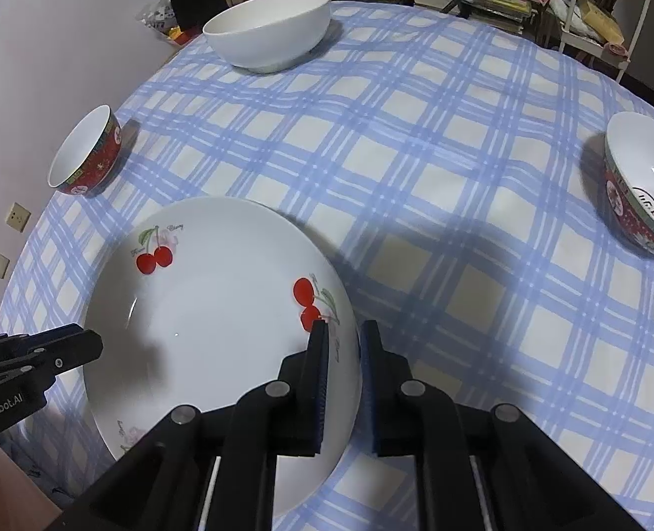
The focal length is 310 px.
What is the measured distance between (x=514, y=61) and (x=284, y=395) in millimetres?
334

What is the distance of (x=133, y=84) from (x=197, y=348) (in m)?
1.215

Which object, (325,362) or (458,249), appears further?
(458,249)

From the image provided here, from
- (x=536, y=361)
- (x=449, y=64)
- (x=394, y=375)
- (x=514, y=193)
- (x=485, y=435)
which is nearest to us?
(x=485, y=435)

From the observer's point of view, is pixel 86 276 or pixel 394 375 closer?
pixel 394 375

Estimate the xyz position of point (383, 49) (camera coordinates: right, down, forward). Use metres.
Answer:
(0.052, -0.208, 0.240)

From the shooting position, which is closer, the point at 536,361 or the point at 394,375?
the point at 394,375

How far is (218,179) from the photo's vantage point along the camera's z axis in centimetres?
22.3

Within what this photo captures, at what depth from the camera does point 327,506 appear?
13.2 cm

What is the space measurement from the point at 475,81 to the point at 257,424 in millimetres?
282

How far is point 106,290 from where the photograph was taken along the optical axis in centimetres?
17.1

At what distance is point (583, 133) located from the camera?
6.57 inches

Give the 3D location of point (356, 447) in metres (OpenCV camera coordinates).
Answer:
(0.014, 0.096, 0.141)

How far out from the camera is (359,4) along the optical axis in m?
0.301

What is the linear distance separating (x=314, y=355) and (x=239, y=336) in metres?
0.085

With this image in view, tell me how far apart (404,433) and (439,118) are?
21.0 cm

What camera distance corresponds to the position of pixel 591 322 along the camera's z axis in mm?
130

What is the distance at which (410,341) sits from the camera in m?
0.154

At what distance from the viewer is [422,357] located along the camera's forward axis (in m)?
0.150

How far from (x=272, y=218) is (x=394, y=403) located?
4.26 inches

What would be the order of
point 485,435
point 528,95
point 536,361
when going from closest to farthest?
point 485,435
point 536,361
point 528,95

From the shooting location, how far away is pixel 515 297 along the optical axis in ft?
0.486

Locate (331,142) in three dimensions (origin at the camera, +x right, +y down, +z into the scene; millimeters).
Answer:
(2, -87, 205)
